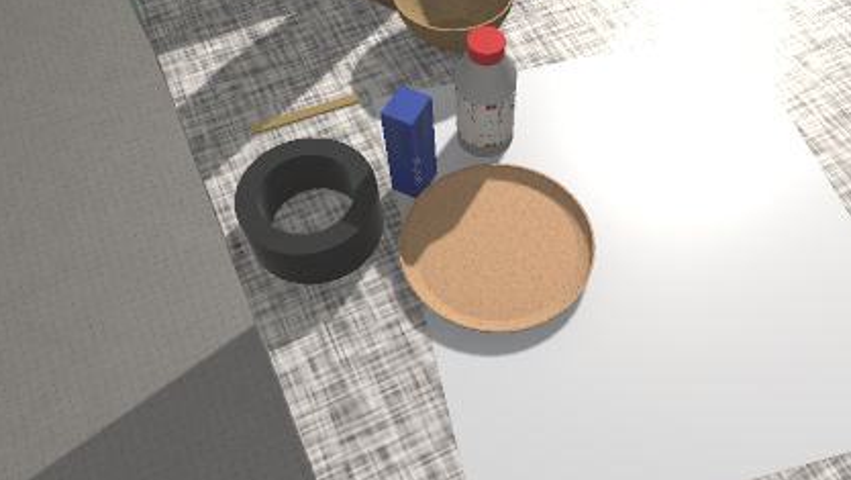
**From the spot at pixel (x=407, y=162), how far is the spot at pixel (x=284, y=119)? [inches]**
6

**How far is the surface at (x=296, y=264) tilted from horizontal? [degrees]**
89

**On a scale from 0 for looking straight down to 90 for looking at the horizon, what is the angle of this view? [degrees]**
31

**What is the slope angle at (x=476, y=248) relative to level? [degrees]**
0

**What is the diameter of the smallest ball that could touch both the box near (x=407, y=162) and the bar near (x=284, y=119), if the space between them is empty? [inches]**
3

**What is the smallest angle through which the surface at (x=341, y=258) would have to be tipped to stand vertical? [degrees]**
0

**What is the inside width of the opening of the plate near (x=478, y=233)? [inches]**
6

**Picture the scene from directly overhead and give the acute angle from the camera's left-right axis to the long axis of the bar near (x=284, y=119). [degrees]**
21

